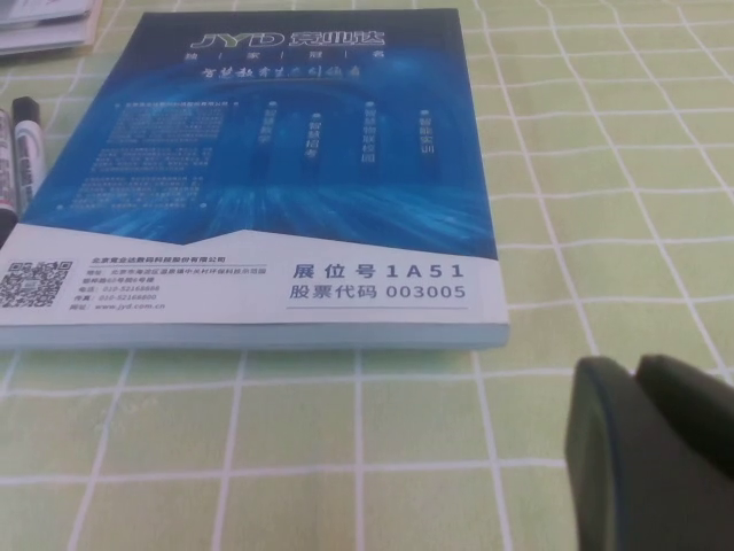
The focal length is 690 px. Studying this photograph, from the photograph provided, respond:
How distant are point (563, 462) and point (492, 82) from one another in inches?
11.18

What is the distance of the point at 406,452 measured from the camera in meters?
0.254

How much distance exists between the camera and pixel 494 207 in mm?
361

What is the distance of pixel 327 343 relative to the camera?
269 mm

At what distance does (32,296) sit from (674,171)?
1.062 feet

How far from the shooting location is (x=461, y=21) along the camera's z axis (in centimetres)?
52.6

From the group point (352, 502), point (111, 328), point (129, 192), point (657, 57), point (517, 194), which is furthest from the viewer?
point (657, 57)

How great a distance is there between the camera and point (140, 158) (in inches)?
13.63

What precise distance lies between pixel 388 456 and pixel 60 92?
0.350 m

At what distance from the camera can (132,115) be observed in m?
0.377

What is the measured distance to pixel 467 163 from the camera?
33.5 cm

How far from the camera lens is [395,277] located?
0.913 ft

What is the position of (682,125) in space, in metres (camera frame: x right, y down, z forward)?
(0.191, -0.093, 0.411)

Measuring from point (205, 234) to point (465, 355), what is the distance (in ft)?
0.401

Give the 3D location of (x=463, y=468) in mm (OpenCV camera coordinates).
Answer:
(38, 67, 249)

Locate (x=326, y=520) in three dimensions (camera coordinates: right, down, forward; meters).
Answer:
(-0.011, 0.081, 0.236)

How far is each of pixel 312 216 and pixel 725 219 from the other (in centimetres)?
20.8

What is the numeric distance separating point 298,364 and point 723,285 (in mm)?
194

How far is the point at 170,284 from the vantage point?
0.916ft

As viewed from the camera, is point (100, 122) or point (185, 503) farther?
point (100, 122)

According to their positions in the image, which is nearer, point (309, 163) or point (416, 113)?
point (309, 163)

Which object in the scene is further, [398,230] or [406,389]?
[398,230]

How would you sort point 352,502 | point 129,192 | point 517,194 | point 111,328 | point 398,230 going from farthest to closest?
point 517,194 → point 129,192 → point 398,230 → point 111,328 → point 352,502
